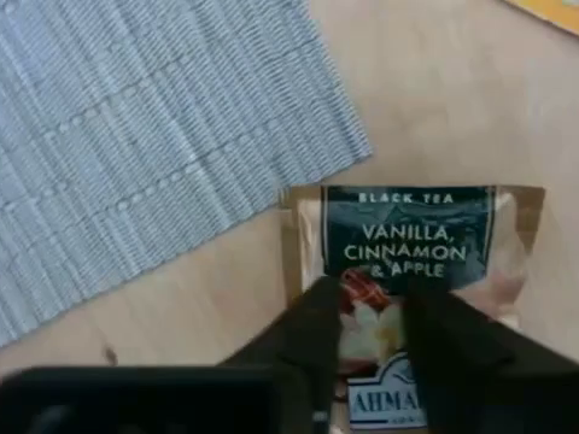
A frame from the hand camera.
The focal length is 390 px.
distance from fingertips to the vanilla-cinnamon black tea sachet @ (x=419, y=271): 24 millimeters
